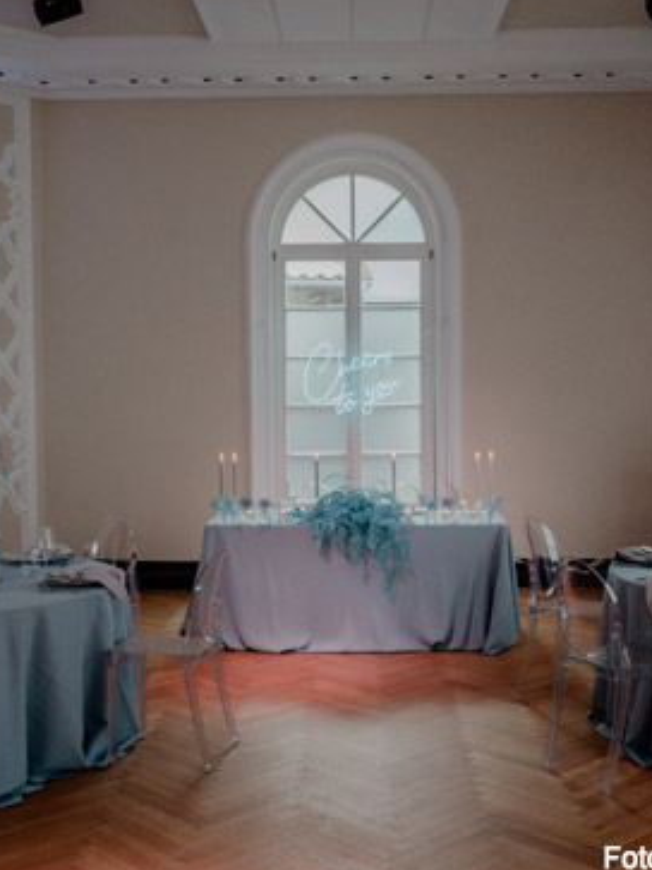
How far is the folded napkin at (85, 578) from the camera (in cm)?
408.4
